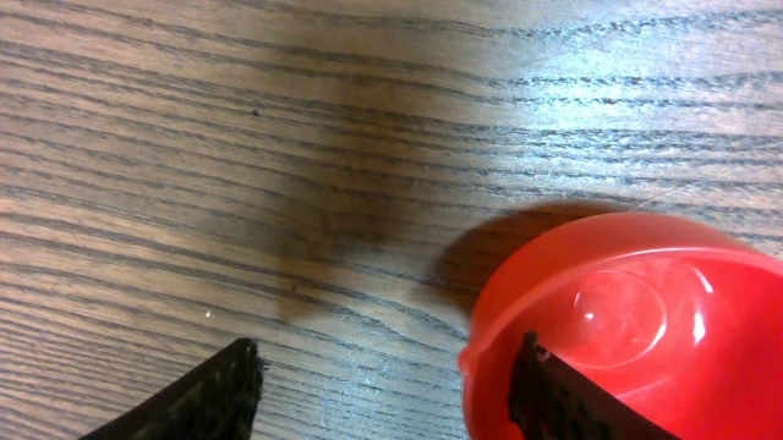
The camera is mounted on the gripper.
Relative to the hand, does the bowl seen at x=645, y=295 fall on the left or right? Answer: Right
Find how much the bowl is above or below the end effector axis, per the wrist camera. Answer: Up 1.7 cm
